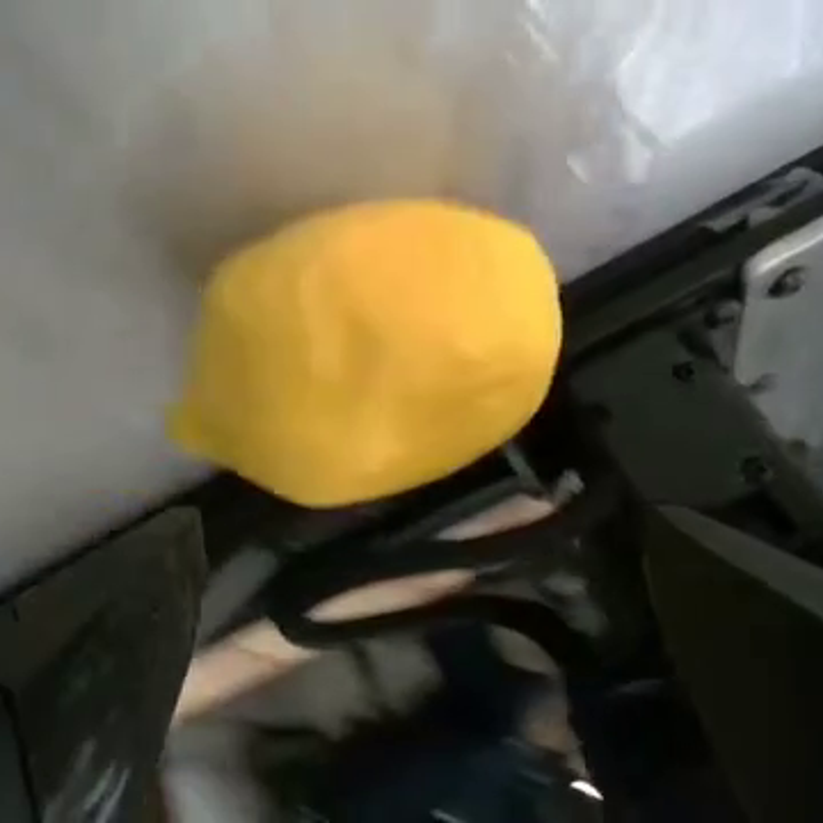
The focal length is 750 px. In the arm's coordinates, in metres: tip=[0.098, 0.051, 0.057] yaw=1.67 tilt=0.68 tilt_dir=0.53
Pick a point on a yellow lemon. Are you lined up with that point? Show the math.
Yellow lemon: at (371, 344)
Where the gripper would land if lowered straight down: (371, 414)
Gap right in the picture ≈ 0.002 m
Gap up in the picture ≈ 0.010 m
Picture right, in the arm's axes = (cos(yaw), sin(yaw)) = (cos(1.67), sin(1.67)) = (-0.099, 0.995)
Picture up, in the arm's axes = (-sin(yaw), cos(yaw)) = (-0.995, -0.099)
Move = gap right * picture right + gap up * picture up = 0.002 * (-0.099, 0.995) + 0.010 * (-0.995, -0.099) = (-0.010, 0.001) m
New position = tip + move = (0.098, 0.051) + (-0.010, 0.001) = (0.088, 0.052) m
Distance to move = sqrt((-0.010)^2 + 0.001^2) = 0.010 m
Lined up (within 0.02 m)? 0.010 < 0.02, so yes
